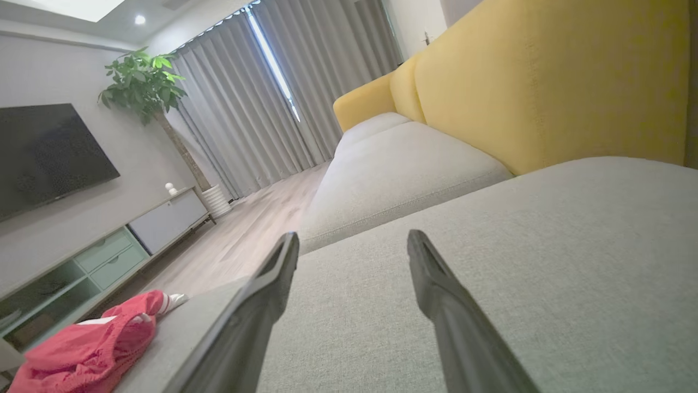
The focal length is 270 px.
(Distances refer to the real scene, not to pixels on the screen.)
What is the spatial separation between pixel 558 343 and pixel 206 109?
14.134ft

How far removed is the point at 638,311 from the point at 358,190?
2.016 ft

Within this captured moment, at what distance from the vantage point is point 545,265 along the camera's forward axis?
0.823 feet

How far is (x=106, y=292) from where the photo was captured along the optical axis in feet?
5.93

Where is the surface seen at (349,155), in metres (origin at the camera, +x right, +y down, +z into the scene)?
(0.002, -0.297, 1.265)

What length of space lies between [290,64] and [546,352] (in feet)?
12.66

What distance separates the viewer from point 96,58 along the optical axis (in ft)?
8.73

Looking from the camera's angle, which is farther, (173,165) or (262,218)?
(173,165)

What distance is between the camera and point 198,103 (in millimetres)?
3587

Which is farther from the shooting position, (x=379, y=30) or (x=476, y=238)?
(x=379, y=30)

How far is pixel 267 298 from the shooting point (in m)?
0.08

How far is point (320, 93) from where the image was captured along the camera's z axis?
11.362 ft

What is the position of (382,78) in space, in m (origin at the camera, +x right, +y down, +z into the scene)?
(0.329, -1.392, 2.654)

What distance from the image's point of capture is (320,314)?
313mm

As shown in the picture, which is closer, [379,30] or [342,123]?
[342,123]

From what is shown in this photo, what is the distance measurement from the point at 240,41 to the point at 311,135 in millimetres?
1399

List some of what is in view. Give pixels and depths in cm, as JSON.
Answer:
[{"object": "TV cabinet", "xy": [109, 250], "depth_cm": 191.2}, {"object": "garment", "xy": [87, 349], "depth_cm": 38.0}]

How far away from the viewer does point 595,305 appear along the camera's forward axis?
19.9 cm
